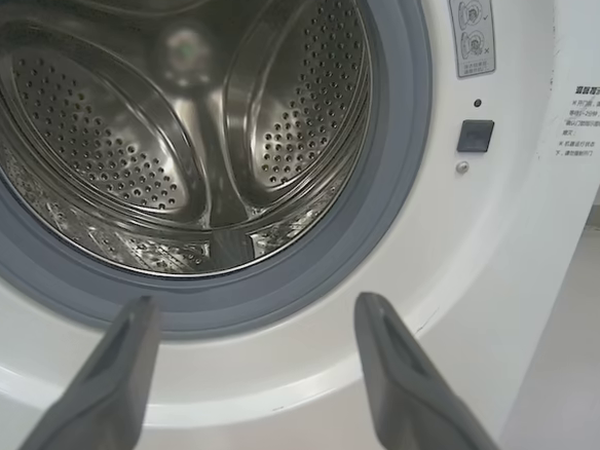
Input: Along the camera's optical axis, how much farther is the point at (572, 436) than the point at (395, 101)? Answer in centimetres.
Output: 38.6 cm
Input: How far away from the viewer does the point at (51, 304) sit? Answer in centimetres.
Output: 34.6 cm
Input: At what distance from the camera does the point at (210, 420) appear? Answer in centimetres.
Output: 41.0 cm
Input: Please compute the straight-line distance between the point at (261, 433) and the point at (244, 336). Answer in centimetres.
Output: 9.2 cm
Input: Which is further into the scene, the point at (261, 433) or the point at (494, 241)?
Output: the point at (261, 433)
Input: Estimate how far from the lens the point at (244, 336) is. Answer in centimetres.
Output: 39.5 cm
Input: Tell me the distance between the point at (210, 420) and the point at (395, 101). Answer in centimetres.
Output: 28.9 cm
